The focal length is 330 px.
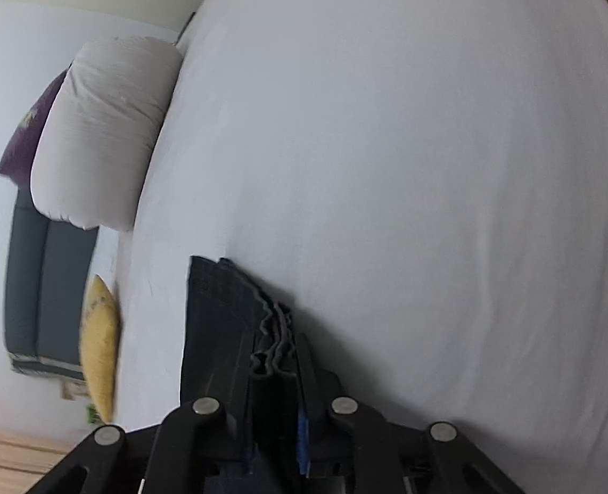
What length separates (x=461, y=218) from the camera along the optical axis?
0.364 ft

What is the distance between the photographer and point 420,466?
0.06 m

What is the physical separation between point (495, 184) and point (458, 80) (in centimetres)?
5.3

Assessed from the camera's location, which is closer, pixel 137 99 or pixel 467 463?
pixel 467 463

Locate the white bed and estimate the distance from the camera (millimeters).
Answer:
(429, 156), 128 millimeters

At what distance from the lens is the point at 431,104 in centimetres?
13.0

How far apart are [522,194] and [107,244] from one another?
1813mm

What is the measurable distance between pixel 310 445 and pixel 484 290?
73 mm

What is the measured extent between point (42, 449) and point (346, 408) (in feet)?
8.33

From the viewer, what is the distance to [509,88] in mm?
99

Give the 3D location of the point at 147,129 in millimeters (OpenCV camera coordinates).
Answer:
(-469, -365, 878)

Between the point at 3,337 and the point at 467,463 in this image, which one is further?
the point at 3,337

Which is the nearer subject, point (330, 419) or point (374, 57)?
point (330, 419)

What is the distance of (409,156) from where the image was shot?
0.14 meters

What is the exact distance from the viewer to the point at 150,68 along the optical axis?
2.764 feet

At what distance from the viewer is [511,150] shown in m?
0.10

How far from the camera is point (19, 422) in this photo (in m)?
1.41

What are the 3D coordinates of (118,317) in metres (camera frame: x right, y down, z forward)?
(-0.649, 0.247, 1.008)
